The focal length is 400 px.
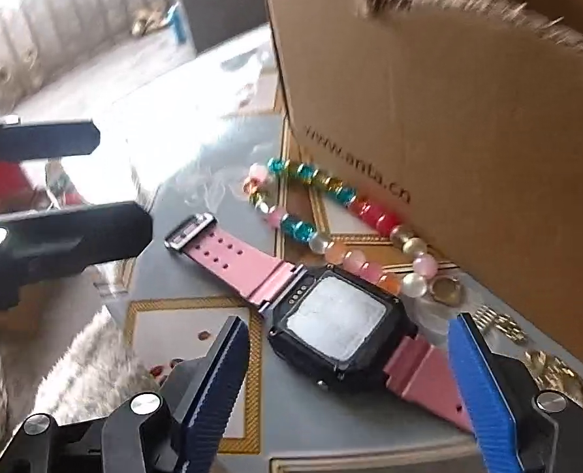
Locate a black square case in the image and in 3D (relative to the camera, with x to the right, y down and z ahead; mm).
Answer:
[336,320], at (16, 30, 140)

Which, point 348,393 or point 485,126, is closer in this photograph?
point 485,126

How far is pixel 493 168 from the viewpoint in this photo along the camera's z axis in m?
0.113

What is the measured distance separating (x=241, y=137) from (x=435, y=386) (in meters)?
0.187

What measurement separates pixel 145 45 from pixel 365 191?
214.5cm

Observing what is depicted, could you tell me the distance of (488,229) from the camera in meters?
0.131

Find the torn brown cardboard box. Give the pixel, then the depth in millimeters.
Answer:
(571, 163), 86 millimeters

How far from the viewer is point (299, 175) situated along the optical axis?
0.211 metres

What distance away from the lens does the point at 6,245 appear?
3.35 inches

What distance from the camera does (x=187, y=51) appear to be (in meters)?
1.656

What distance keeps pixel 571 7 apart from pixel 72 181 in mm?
387

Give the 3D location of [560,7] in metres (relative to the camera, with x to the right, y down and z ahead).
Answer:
(0.195, -0.174, 0.214)

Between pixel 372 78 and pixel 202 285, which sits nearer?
pixel 372 78

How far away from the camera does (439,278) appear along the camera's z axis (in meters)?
0.157

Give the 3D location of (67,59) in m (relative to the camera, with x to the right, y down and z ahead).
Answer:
(-1.355, -1.004, 1.930)

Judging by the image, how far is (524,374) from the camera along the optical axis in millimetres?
78

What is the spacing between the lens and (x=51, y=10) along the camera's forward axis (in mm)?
1704

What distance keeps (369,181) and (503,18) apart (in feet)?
0.356

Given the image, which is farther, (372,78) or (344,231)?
(344,231)
